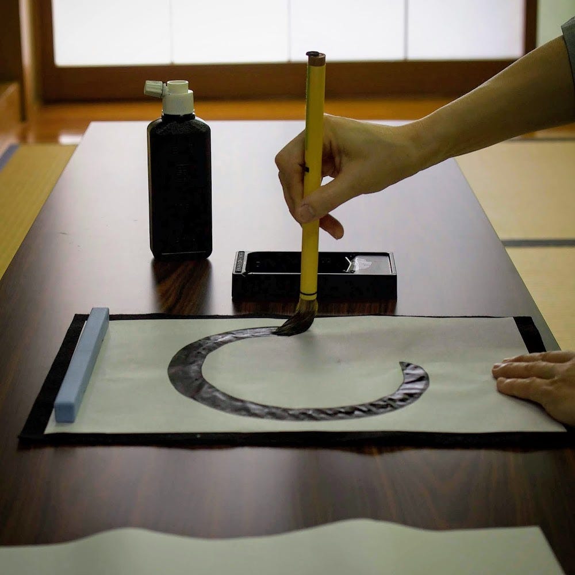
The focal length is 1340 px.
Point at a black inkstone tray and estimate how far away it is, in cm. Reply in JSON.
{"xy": [329, 276], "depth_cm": 101.3}
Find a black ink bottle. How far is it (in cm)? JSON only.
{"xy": [178, 176], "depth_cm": 105.6}
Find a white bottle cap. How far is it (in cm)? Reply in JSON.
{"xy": [172, 96], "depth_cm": 103.9}
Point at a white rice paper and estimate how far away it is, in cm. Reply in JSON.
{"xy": [306, 376], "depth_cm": 89.0}
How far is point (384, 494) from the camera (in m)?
0.772
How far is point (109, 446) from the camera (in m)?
0.815
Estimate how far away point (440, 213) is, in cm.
122.2
